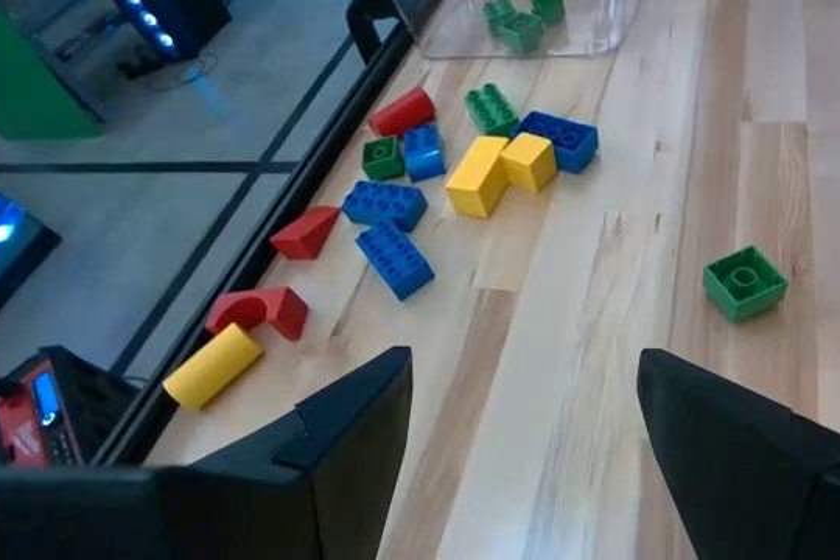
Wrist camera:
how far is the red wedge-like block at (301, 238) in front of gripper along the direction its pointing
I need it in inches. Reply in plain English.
The along-axis distance from the fingertips to the red wedge-like block at (301, 238) works out to 11.5 in.

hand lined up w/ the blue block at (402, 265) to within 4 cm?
nope

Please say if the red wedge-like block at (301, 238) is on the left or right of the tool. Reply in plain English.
To reach the red wedge-like block at (301, 238), the hand has to go left.

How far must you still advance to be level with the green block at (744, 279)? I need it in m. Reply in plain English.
Counting only the direction the gripper points, the green block at (744, 279) is ahead of the jaw tips by 0.177 m.

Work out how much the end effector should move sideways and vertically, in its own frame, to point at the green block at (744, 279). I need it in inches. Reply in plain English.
In the tool frame, pointing the fingers straight at the green block at (744, 279) calls for a shift of 5.5 in right and 1.6 in down.

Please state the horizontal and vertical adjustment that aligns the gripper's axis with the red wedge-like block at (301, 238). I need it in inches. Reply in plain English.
In the gripper's frame, pointing the fingers straight at the red wedge-like block at (301, 238) calls for a shift of 6.2 in left and 1.9 in down.

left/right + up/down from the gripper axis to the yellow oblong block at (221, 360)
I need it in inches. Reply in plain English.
The sideways and vertical offset from the gripper's axis to the yellow oblong block at (221, 360) is 7.6 in left and 4.4 in down.

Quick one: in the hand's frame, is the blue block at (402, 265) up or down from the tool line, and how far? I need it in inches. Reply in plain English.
The up/down offset of the blue block at (402, 265) from the tool axis, in the gripper's own frame, is 2.2 in down.

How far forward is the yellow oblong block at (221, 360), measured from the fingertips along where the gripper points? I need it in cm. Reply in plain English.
The fingertips would come level with the yellow oblong block at (221, 360) after a forward move of 21.2 cm.

